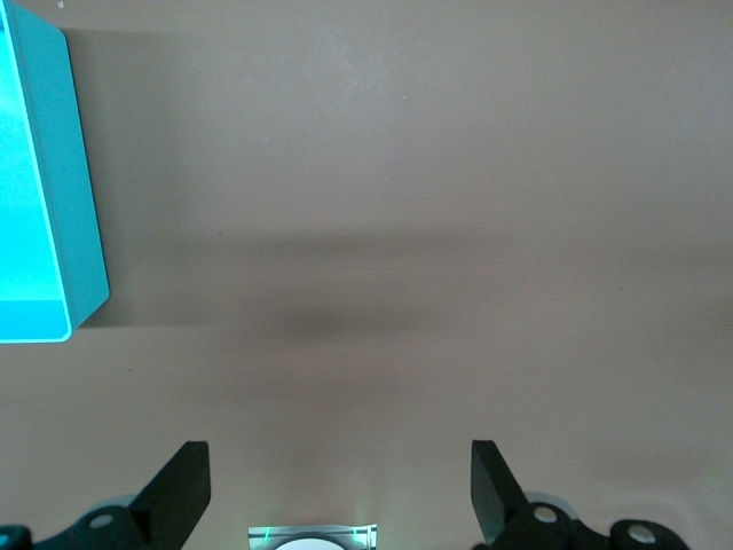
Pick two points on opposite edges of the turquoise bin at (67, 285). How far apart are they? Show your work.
Physical size ≈ 31.5 cm
Opposite edges: (54, 28), (54, 340)
Size in pixels = 340 − 28 = 312 px
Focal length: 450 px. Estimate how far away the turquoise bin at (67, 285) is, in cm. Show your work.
Distance = focal length × physical size ÷ size in pixels = 450 × 31.5 ÷ 312 = 45.4 cm
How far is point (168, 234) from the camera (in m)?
0.533
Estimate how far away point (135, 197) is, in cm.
51.7
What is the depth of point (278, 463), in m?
0.644
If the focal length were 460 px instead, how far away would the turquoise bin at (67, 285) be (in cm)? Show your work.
Distance = focal length × physical size ÷ size in pixels = 460 × 31.5 ÷ 312 = 46.4 cm
